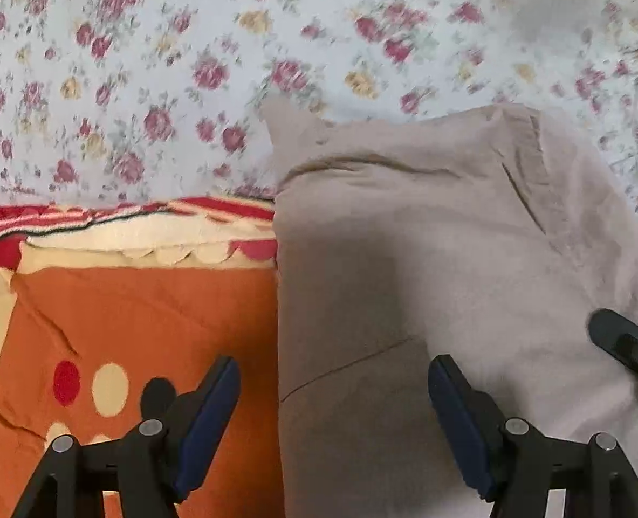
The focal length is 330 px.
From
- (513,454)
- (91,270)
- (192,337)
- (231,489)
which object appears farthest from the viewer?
(91,270)

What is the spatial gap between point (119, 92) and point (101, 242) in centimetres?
12.9

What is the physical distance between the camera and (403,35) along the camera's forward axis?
0.747ft

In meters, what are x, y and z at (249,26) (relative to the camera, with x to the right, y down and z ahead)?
(-0.058, -0.186, 0.214)

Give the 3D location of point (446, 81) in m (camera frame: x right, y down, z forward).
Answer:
(0.107, -0.154, 0.240)

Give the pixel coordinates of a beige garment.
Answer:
[459,244]

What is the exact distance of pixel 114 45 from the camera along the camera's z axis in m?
0.200

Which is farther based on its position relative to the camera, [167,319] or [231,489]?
[167,319]

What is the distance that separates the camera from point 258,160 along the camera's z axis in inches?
10.08

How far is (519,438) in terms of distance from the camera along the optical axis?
0.060 metres

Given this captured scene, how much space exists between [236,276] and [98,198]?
6.47 inches

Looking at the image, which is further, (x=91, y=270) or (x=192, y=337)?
(x=91, y=270)

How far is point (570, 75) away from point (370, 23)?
0.235 meters

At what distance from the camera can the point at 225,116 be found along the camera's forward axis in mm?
235

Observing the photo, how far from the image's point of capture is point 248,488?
14.2 cm

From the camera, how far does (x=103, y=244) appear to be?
243 mm

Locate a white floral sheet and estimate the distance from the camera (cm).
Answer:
(189, 56), 21.5 cm

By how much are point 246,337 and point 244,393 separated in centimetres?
3.7

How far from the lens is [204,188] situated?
266 mm
